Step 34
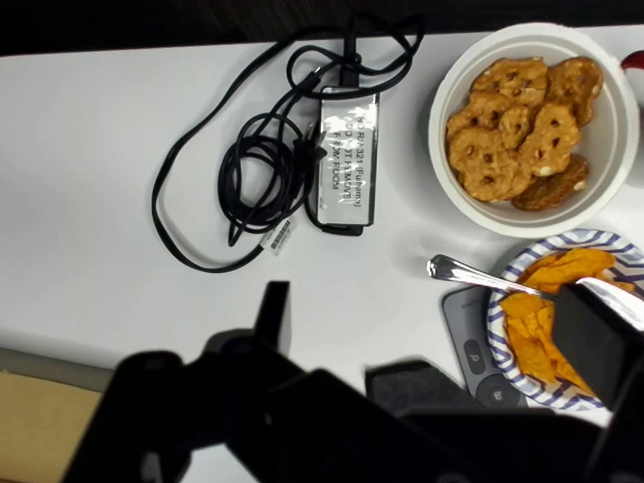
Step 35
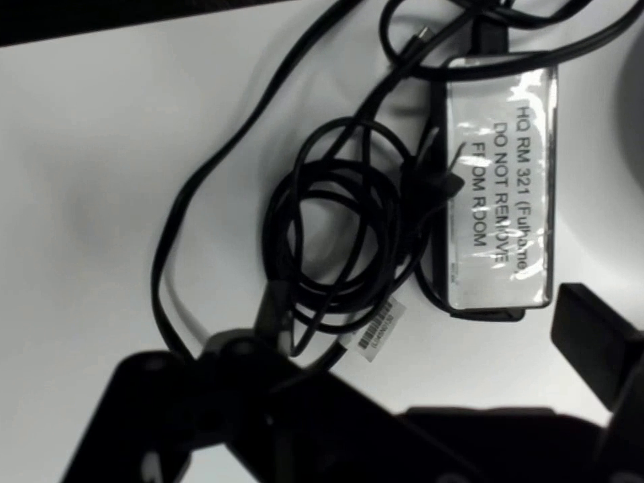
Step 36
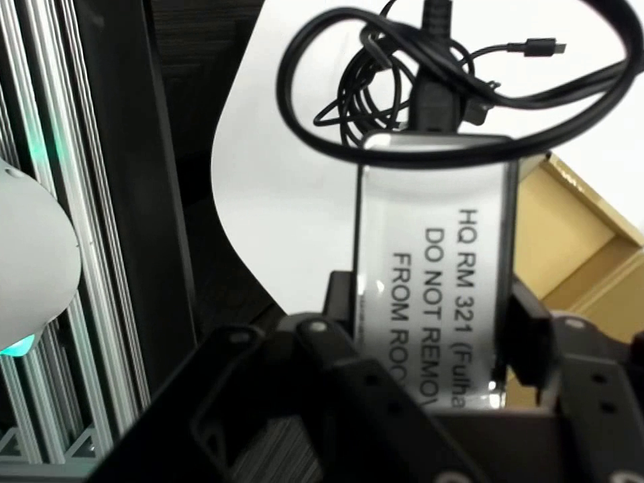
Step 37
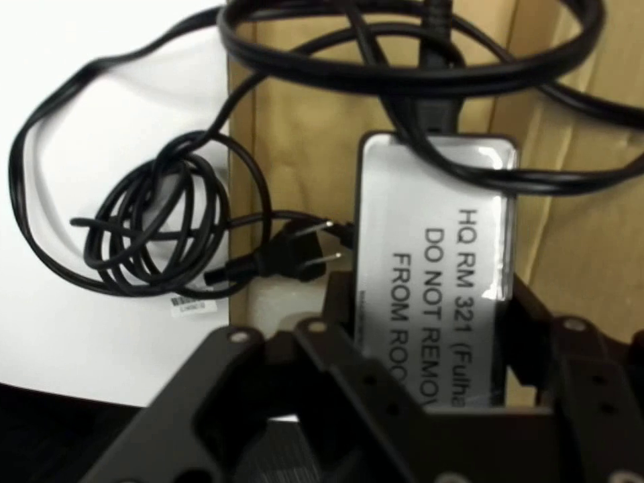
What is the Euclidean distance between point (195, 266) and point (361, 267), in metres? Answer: 0.127 metres
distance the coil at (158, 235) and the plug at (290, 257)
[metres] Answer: 0.069 metres
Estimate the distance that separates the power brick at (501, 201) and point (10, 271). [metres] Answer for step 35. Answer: 0.240 metres
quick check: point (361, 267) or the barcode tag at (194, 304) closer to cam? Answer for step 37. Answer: point (361, 267)
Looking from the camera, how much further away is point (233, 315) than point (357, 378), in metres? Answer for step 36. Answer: 1.337 metres
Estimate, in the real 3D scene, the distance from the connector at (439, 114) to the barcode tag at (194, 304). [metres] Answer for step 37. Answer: 0.197 metres
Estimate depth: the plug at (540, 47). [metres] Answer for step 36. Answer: 0.426 metres
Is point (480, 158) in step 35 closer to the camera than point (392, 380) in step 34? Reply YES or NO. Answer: YES
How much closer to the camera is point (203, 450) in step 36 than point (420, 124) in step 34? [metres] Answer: 0.328 metres
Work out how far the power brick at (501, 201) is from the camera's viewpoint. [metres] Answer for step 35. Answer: 0.206 metres
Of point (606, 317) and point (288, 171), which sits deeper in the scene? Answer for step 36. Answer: point (288, 171)
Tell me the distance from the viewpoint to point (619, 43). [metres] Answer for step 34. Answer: 0.410 metres
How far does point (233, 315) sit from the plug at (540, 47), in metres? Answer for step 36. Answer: 1.166 metres
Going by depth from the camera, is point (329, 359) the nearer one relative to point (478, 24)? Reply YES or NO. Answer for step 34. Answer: YES
